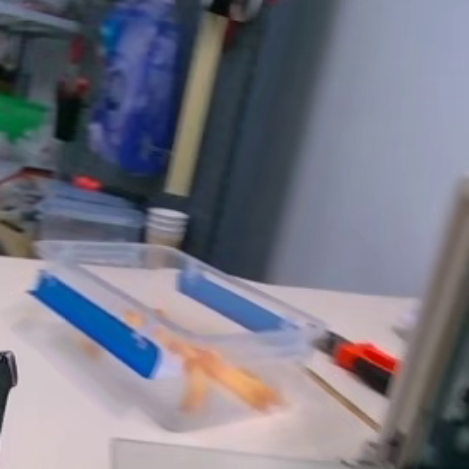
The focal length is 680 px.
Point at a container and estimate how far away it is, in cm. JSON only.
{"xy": [174, 335], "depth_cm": 40.9}
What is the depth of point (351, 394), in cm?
55.8
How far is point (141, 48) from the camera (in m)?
1.200
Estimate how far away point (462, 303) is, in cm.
33.8
